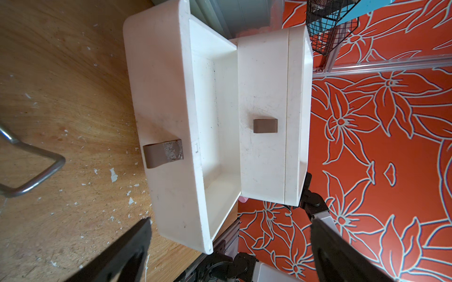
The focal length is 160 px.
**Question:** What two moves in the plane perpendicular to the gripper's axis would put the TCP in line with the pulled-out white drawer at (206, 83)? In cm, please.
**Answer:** Left 3.7 cm / up 4.1 cm.

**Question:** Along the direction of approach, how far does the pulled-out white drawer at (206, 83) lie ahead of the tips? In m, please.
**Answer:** 0.225 m.

